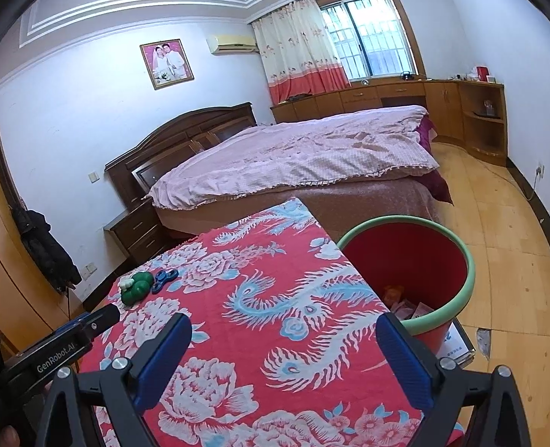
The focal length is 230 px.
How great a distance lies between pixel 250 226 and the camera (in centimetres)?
52.3

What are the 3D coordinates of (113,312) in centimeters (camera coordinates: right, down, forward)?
(-14.3, 7.3, 15.7)

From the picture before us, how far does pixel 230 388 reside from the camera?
0.670 ft

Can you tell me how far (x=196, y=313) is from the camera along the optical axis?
0.331 metres

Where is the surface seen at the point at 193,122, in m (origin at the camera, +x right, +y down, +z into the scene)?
(-0.923, -1.173, 2.376)

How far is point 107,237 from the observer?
173.5cm

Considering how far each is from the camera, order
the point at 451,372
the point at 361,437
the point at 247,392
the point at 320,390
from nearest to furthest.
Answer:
the point at 451,372
the point at 361,437
the point at 320,390
the point at 247,392

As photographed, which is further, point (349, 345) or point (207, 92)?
point (207, 92)

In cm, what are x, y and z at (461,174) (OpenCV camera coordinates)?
(153.6, -46.5, 146.0)

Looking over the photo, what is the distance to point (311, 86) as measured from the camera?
299.9 centimetres

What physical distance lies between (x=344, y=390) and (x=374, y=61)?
381.0 cm

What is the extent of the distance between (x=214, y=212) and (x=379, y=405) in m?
1.261

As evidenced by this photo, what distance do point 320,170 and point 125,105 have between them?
2126mm

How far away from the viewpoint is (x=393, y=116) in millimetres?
1407

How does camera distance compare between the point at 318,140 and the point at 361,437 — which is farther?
the point at 318,140

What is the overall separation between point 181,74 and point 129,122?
2.943 feet

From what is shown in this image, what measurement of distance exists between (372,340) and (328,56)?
11.808 ft

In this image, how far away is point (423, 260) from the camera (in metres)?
0.391

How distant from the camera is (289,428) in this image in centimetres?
14.9

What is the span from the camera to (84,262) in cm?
154.9

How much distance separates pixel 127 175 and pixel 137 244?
70.5 cm

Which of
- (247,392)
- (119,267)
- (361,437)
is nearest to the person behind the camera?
(361,437)
